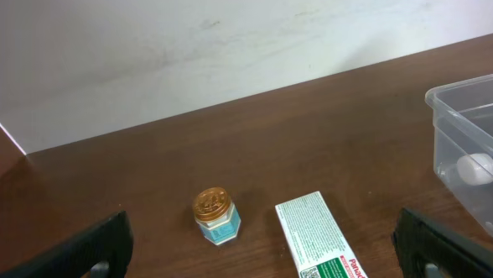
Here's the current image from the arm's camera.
Prompt: Q: in the gripper's own frame, how should the end effector translate to align with the box at (321, 252)?
Response: 48 mm to the right, then 122 mm down

Prompt: how far till the fingertips are even with the container at (481, 106)
Response: 190 mm

Prompt: Relative to the gripper, how far over to the left or right is the small gold-lidded jar?
Response: 53 mm to the left

Prompt: quick check: the container at (481, 106) left or right of the tool tip
Response: right

